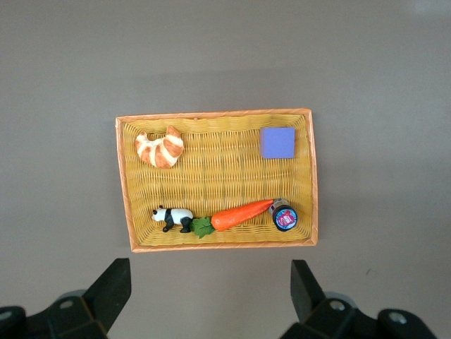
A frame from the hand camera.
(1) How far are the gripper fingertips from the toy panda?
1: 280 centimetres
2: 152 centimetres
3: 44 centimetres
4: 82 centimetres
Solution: 3
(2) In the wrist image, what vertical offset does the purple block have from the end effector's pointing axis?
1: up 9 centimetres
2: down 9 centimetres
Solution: 1
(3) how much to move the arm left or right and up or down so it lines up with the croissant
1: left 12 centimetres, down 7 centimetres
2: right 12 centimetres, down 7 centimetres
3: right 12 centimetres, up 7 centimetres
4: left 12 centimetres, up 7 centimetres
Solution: 4
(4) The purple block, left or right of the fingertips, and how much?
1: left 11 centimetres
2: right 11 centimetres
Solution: 2
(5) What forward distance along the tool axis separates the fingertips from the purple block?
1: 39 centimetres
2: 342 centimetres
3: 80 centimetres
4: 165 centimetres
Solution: 1
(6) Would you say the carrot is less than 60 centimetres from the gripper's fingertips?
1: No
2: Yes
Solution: 2
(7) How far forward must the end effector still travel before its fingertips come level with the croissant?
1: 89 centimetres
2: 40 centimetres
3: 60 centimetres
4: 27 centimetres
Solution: 2
